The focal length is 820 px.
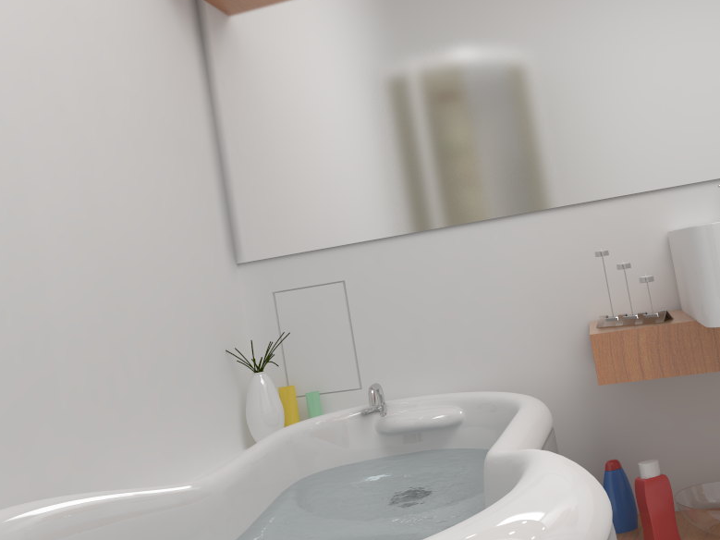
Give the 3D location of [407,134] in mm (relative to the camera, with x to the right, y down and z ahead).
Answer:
(141, -406, 2443)

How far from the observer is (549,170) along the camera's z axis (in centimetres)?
233

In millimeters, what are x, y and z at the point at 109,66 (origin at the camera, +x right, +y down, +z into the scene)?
(-632, -514, 2042)

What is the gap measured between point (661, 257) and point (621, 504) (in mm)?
669

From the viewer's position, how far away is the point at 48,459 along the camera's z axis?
5.27 ft

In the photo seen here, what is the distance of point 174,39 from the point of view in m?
2.42

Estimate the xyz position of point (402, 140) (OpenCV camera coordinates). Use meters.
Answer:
(0.13, -0.39, 2.45)

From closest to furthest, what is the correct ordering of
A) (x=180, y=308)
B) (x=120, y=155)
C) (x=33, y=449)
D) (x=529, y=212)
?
(x=33, y=449) → (x=120, y=155) → (x=180, y=308) → (x=529, y=212)

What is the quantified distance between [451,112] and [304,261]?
64 centimetres

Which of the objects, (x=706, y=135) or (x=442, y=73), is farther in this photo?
(x=442, y=73)

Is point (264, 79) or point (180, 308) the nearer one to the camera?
point (180, 308)

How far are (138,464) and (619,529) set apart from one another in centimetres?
124

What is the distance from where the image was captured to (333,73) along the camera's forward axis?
8.20 ft

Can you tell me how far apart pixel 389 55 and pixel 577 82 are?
1.83 ft

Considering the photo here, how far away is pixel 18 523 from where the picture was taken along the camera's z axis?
4.28 feet

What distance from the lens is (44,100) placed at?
5.79 feet

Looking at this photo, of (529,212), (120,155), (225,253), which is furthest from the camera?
(225,253)

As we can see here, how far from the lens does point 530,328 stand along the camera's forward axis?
2.37m

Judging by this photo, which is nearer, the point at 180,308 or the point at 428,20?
the point at 180,308

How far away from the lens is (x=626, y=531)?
217cm

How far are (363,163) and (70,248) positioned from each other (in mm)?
992

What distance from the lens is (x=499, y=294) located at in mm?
2391

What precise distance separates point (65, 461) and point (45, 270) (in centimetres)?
39
